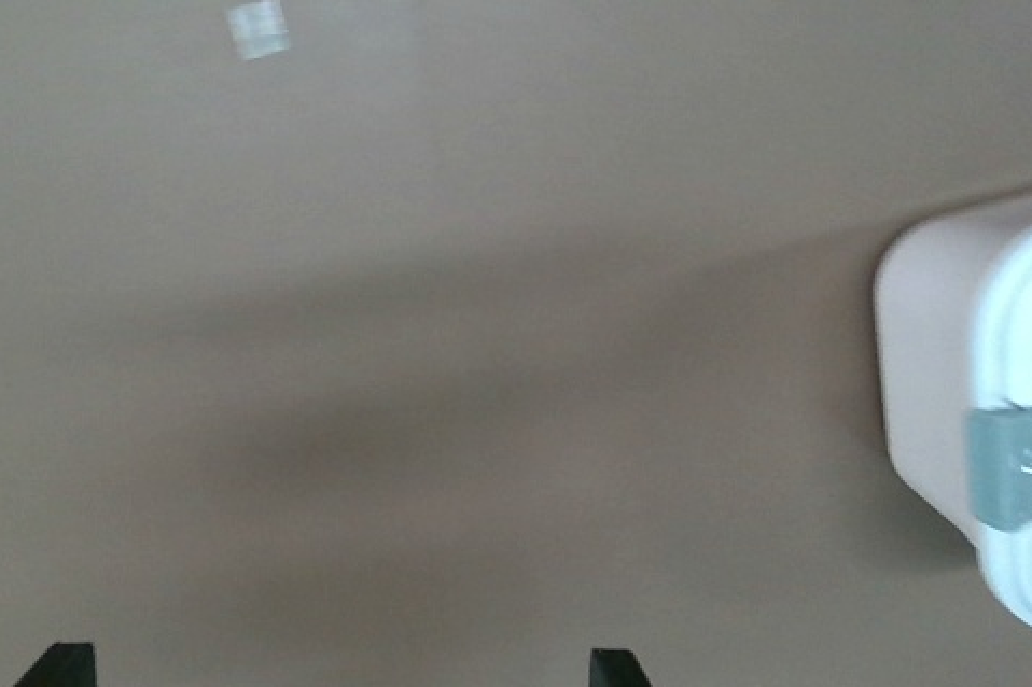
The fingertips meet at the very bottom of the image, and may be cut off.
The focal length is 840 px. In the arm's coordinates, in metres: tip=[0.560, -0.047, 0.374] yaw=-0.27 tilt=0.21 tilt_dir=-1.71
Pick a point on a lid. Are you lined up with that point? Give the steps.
Lid: pixel (1026, 347)
Spot straight below the gripper: (364, 274)
Offset right in the picture ≈ 0.324 m
Offset up in the picture ≈ -0.015 m
Picture right, in the arm's axes = (cos(yaw), sin(yaw)) = (cos(-0.27), sin(-0.27)) = (0.964, -0.267)
Picture up, in the arm's axes = (-sin(yaw), cos(yaw)) = (0.267, 0.964)
Move = offset right · picture right + offset up · picture up = 0.324 · (0.964, -0.267) + (-0.015) · (0.267, 0.964) = (0.308, -0.101) m
Target = tip + move = (0.560, -0.047) + (0.308, -0.101) = (0.868, -0.148) m
Length of the move = √(0.308² + (-0.101)²) = 0.324 m
Lined up (within 0.02 m)? 0.324 ≥ 0.02, so no
